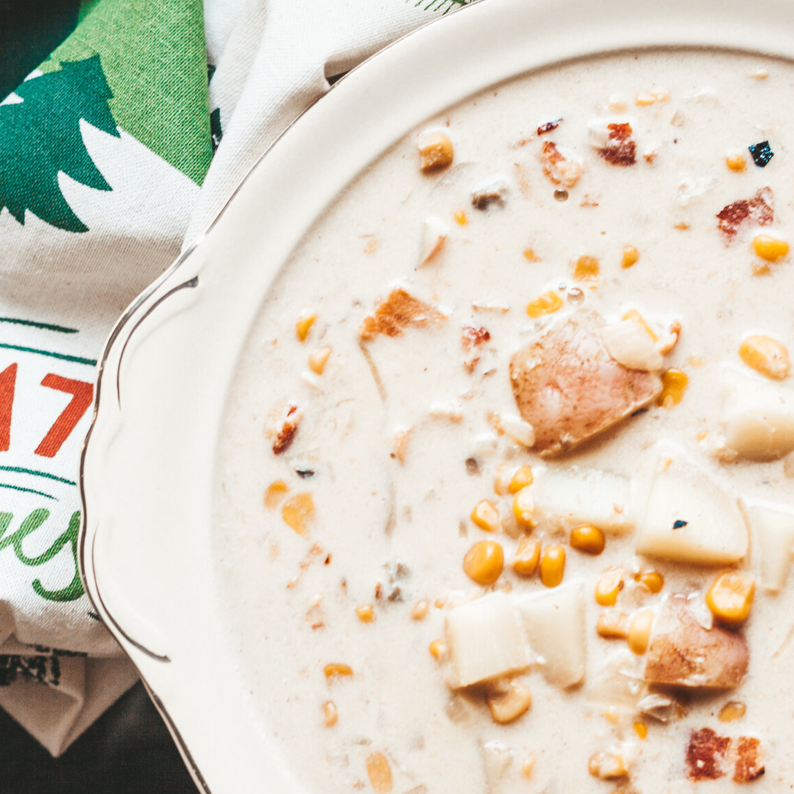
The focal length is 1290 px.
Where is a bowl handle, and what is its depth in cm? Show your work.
Position in the image: (140, 482)
Edges: (119, 638), (189, 247)
Size in pixels = sqrt((189 - 119)**2 + (638 - 247)**2) = 397 px
True size ~ 8.7 cm
Distance = focal length * true size / size in pixels = 1290 * 8.7 / 397 = 28.3 cm
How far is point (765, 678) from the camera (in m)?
0.282
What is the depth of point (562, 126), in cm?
28.6
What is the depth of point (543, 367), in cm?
27.6
